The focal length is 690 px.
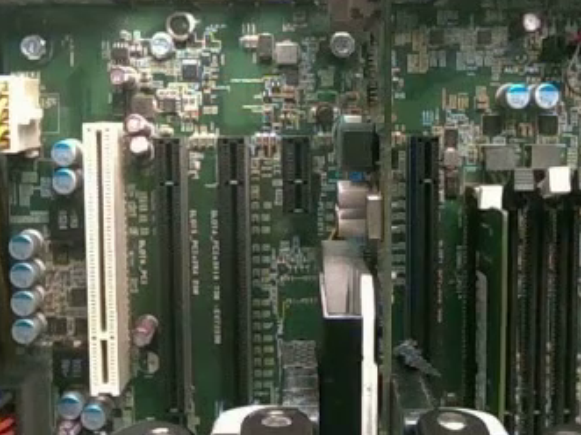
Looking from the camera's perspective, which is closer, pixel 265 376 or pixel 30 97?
pixel 30 97

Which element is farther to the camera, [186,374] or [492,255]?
[186,374]

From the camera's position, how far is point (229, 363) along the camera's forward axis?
0.773ft

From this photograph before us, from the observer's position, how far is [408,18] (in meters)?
0.220

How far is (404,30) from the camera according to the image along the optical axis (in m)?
0.220

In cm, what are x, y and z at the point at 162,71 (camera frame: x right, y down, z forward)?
(-4.2, -4.8, 22.4)

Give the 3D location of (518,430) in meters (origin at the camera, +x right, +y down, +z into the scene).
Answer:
(0.077, 0.071, 0.236)

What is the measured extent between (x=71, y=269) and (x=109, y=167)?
0.039 meters

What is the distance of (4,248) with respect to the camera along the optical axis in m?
0.229

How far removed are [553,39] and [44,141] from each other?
0.169 meters

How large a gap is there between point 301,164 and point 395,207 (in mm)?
34

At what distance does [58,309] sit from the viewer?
23.4 centimetres

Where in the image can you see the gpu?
(343, 407)

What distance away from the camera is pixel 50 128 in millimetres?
226

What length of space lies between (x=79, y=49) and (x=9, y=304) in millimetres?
86

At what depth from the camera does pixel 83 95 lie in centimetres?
22.5

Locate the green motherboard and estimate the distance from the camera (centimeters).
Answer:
(267, 100), 22.4 centimeters

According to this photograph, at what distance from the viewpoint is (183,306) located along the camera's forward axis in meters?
0.233
